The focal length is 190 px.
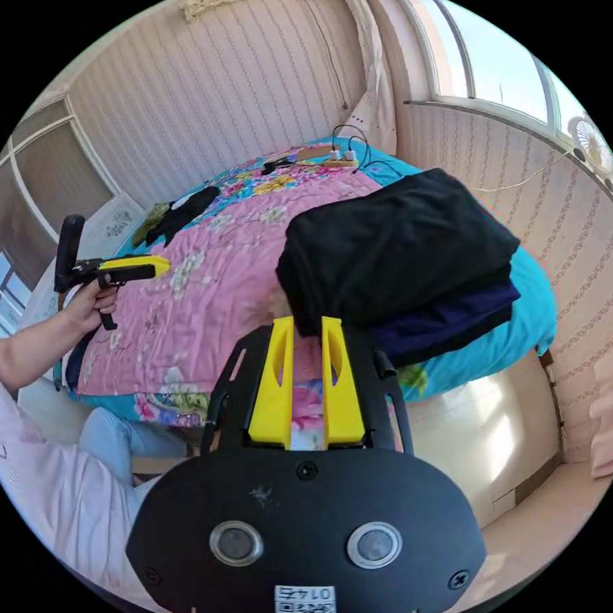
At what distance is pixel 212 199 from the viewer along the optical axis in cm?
91.1

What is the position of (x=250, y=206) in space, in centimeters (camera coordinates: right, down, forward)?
(-21.3, -38.3, 66.8)

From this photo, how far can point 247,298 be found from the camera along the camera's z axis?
1.242 ft

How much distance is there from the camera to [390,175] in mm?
596

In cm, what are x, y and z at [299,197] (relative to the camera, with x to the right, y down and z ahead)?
(-2.6, -37.2, 60.4)

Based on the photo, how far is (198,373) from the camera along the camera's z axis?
31.9 centimetres

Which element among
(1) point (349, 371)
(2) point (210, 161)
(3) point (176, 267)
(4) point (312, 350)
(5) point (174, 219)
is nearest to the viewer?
(1) point (349, 371)

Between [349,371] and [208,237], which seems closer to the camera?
[349,371]

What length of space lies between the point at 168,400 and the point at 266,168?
1.20m

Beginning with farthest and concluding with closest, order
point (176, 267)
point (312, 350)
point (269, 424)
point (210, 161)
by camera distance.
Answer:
point (210, 161) → point (176, 267) → point (312, 350) → point (269, 424)

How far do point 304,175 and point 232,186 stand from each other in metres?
0.47

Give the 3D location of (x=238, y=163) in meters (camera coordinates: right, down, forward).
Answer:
(-0.591, -1.254, 1.377)

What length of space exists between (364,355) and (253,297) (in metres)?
0.32

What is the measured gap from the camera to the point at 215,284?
43.2 centimetres

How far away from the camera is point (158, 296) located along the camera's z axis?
1.659ft

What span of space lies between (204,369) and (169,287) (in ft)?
1.14

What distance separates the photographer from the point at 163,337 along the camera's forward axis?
0.39m

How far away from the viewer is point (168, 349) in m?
0.36

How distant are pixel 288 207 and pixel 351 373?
0.60 meters

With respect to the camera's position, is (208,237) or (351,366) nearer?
(351,366)

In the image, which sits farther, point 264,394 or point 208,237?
point 208,237

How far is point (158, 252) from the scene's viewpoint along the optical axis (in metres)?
0.71

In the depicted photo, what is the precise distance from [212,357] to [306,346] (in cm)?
18.2
